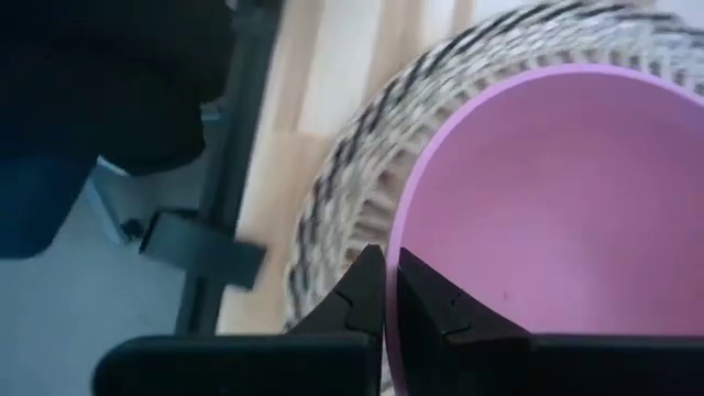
Distance from camera to the pink bowl at (550, 198): does it exceed 0.2 metres? Return a boolean. false
Give the 3D distance separating the pink bowl at (550, 198) and pixel (640, 239). about 0.036 metres
Let me know the depth of pixel (345, 110). about 0.197 metres
Which of the two, pixel (438, 182) or pixel (333, 18), is further from the camera? pixel (333, 18)
Let me check the distance from pixel (265, 191) to pixel (333, 18). about 0.104 metres
Depth of pixel (640, 239) from the viewer? about 0.134 metres
